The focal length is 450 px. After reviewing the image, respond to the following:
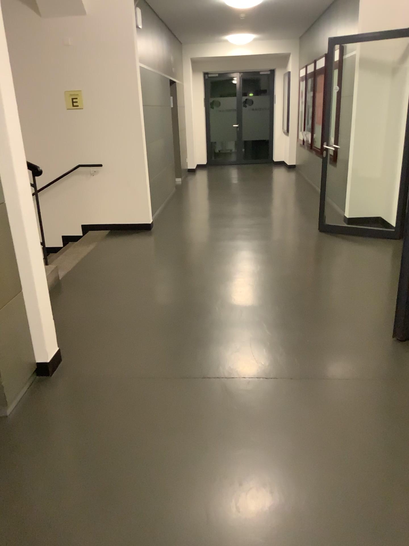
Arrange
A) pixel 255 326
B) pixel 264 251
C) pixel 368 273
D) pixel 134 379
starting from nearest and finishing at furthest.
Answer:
pixel 134 379
pixel 255 326
pixel 368 273
pixel 264 251

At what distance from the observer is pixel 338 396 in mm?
2445

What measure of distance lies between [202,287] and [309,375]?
1584 mm

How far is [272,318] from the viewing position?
341cm

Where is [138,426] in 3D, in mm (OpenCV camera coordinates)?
(-332, 811, 2291)

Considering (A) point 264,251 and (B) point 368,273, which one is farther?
(A) point 264,251

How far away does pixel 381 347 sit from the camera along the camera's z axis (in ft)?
9.62

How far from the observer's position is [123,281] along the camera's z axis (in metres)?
4.25

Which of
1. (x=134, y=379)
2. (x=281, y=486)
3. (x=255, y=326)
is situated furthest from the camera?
(x=255, y=326)

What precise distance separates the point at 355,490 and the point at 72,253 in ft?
12.8

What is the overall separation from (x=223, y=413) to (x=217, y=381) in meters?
0.30

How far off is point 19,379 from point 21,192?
3.37ft

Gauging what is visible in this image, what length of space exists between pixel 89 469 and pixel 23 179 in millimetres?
1526

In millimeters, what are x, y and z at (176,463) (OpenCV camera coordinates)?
(-121, 887, 2041)

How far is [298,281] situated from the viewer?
4086 millimetres

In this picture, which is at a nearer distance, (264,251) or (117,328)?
(117,328)

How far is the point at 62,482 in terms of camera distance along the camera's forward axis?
1.95 meters

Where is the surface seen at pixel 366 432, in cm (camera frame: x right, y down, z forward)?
(78, 80, 217)

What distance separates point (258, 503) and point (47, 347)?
155cm

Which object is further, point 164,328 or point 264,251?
point 264,251

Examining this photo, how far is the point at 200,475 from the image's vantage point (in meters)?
1.96

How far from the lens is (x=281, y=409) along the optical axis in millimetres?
2363

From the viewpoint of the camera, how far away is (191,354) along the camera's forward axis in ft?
9.68
